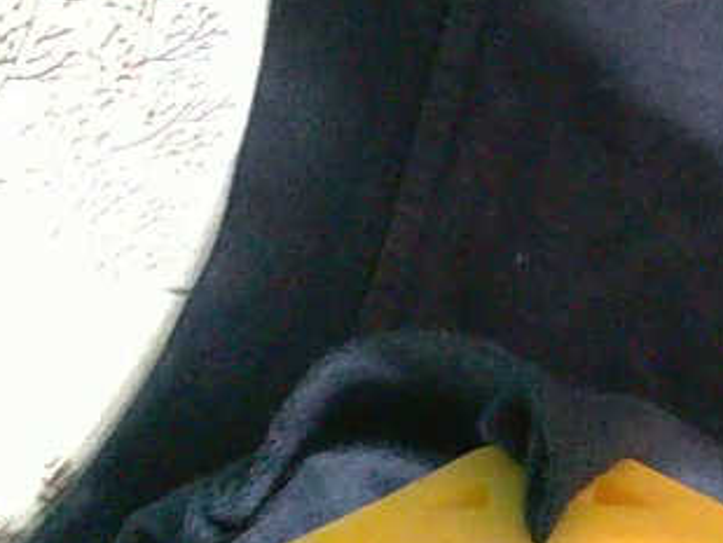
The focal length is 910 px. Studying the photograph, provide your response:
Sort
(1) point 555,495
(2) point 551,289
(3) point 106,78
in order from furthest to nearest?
(2) point 551,289
(3) point 106,78
(1) point 555,495

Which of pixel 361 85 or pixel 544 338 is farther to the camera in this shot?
pixel 544 338

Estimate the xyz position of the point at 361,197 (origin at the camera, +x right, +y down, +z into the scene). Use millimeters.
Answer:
(0, -11, 135)

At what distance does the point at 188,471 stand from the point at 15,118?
58 millimetres

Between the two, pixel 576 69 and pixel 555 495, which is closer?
pixel 555 495

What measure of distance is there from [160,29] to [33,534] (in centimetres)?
7.7

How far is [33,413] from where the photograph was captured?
141mm

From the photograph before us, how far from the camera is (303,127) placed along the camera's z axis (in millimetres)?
130

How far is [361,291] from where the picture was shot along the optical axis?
14.0cm

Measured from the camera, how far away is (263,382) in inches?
5.66

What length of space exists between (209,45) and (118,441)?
0.196 feet

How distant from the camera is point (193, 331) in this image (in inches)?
5.48

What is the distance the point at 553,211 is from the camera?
141 mm

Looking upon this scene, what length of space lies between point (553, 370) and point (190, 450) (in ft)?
0.190

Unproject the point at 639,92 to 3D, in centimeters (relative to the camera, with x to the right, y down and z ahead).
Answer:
(4.3, -2.8, 13.6)

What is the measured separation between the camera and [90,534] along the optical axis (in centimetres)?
14.9

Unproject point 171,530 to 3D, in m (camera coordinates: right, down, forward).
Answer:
(-0.026, 0.036, 0.139)

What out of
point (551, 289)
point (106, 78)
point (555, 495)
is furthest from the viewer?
point (551, 289)

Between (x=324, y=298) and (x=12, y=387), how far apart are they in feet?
0.144

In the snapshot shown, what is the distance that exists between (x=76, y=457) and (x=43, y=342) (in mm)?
19

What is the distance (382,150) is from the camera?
0.435ft

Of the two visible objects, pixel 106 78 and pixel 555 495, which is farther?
pixel 106 78

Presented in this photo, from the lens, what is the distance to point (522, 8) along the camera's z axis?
0.128 meters
